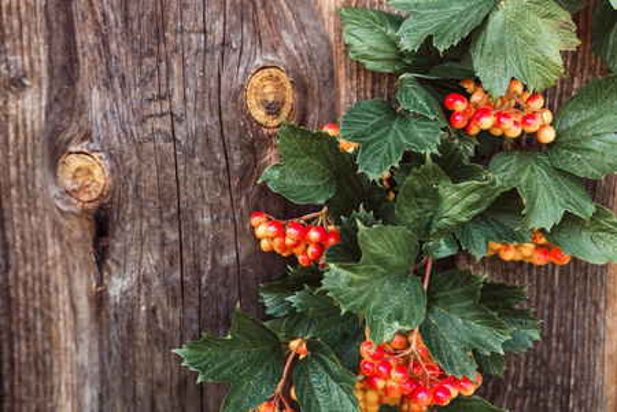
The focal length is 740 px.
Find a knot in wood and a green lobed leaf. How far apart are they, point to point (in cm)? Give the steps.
Knot in wood: at (269, 96), depth ≈ 47.5 cm
Green lobed leaf: at (322, 175), depth ≈ 45.3 cm
Gap across the image ≈ 6.1 cm
Depth gap = 47.5 - 45.3 = 2.2 cm
Straight-line distance = √(gap across the image² + depth gap²) = √(6.1² + 2.2²) = 6.5 cm
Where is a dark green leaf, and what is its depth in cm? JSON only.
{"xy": [381, 279], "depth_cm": 41.7}
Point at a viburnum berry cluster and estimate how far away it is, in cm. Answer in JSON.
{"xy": [501, 111], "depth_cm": 45.0}
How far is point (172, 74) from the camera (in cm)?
47.0
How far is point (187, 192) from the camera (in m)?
0.484
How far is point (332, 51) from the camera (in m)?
0.486
